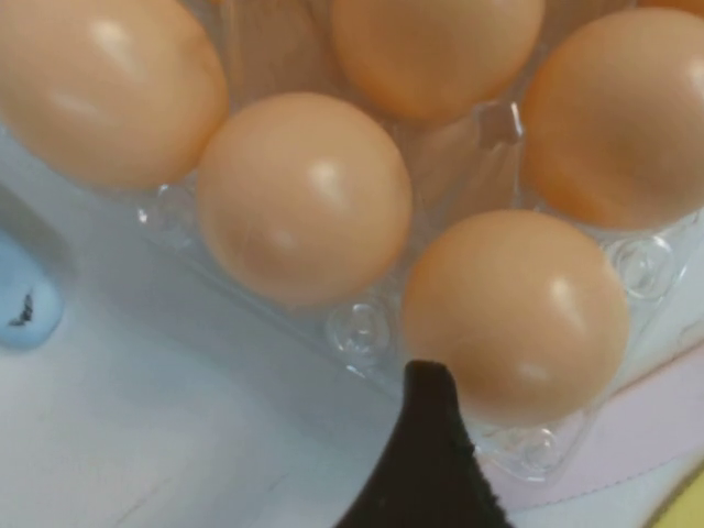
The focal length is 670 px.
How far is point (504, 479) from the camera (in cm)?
17.8
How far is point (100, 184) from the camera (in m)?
0.146
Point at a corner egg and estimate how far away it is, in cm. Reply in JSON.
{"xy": [515, 314], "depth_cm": 11.9}
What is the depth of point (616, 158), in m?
0.126
